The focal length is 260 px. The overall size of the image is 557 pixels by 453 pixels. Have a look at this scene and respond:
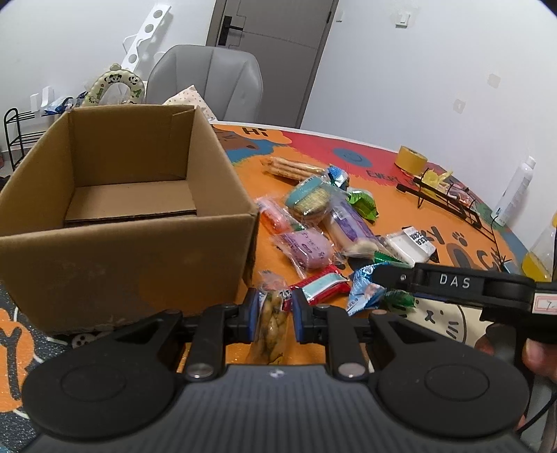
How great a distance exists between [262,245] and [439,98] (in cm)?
107.1

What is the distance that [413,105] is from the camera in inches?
38.17

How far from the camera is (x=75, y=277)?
100 mm

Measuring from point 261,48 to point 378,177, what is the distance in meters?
1.657

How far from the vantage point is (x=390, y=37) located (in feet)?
3.283

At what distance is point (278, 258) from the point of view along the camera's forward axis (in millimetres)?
252

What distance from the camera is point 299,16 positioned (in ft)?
4.661

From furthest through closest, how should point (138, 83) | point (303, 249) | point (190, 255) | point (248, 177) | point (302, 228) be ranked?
point (138, 83) > point (248, 177) > point (302, 228) > point (303, 249) > point (190, 255)

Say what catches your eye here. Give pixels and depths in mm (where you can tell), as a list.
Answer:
- yellow tape roll (411, 160): 567 mm
- grey chair (205, 84): 920 mm
- black wire rack (449, 206)
- red-and-teal packet (322, 288): 210 mm
- white bottle (517, 195)

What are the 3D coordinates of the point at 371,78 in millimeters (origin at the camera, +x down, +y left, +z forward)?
(-869, -543, 1206)

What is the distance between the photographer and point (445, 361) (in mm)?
55

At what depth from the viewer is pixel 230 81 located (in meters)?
0.918

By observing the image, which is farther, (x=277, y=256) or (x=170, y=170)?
(x=170, y=170)

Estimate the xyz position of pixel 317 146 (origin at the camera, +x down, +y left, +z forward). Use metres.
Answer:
(-0.187, -0.090, 0.537)

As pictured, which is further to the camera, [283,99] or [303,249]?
[283,99]

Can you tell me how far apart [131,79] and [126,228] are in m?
1.584

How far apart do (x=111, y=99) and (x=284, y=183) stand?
156.6 centimetres

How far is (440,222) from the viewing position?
1.379 ft
